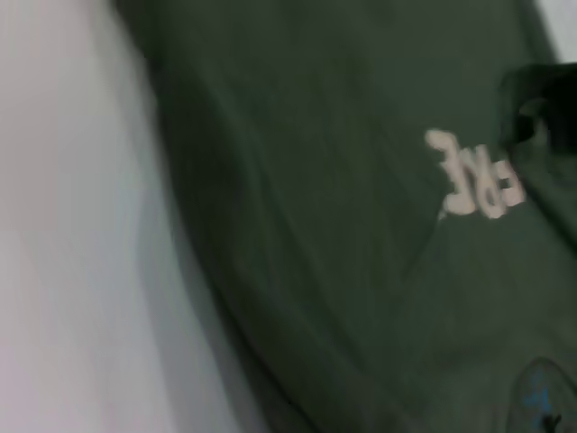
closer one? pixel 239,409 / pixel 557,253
Pixel 239,409.
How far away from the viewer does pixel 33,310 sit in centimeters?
14.9 centimetres.
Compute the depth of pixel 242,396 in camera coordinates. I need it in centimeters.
18.4 centimetres.
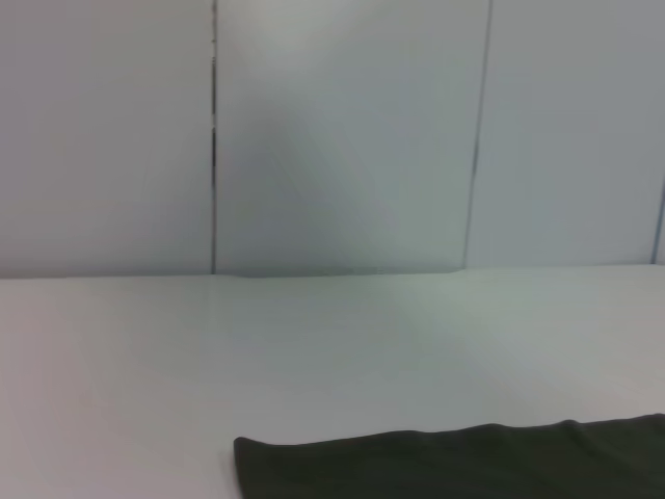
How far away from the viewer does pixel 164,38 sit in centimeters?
78.5 centimetres.
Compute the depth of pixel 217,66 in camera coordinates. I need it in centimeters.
80.6 centimetres.
